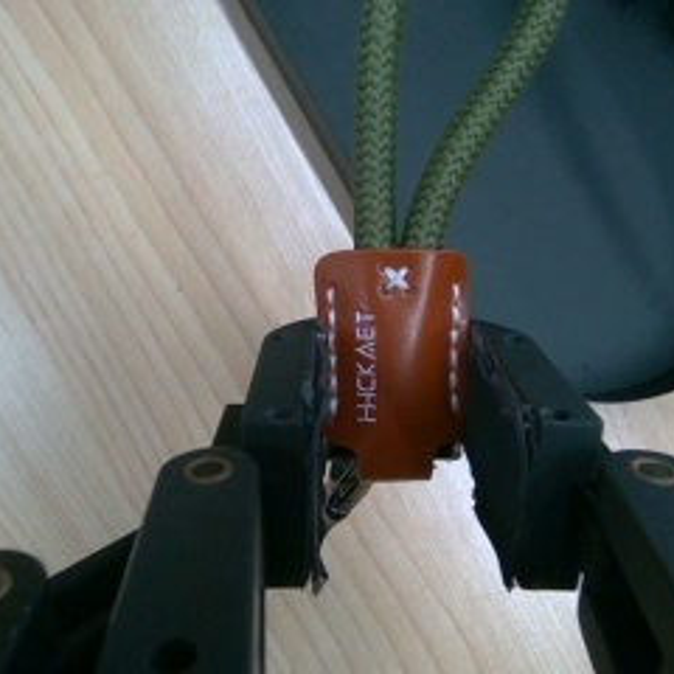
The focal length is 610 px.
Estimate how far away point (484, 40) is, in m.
0.242
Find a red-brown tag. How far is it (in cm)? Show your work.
Position in the image: (388, 293)
Edge pixels: (391, 251), (391, 478)
Span in pixels = 478 - 251 = 227 px
Actual span ≈ 3.6 cm
Distance from the camera = focal length · actual span / span in pixels = 610 · 3.6 / 227 = 9.7 cm
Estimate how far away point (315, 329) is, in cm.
9.8
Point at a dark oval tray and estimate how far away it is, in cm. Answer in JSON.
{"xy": [633, 228], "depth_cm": 24.0}
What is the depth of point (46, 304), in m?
0.226
